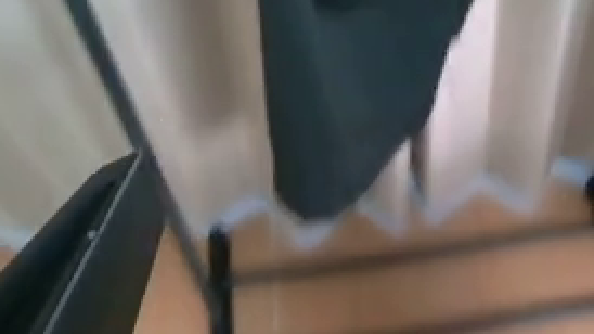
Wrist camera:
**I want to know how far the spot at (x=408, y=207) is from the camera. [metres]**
The spot at (x=408, y=207) has a depth from the camera of 1.41 metres.

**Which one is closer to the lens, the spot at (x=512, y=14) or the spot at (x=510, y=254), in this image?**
Depth-wise, of the spot at (x=512, y=14) and the spot at (x=510, y=254), the nearer is the spot at (x=512, y=14).

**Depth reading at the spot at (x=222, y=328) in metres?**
The range from the camera to the spot at (x=222, y=328) is 1.35 metres.

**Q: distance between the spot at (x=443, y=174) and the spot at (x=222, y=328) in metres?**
Measured point to point, the spot at (x=443, y=174) and the spot at (x=222, y=328) are 0.51 metres apart.

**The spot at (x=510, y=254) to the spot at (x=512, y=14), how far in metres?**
distance from the spot at (x=510, y=254) to the spot at (x=512, y=14) is roughly 0.52 metres

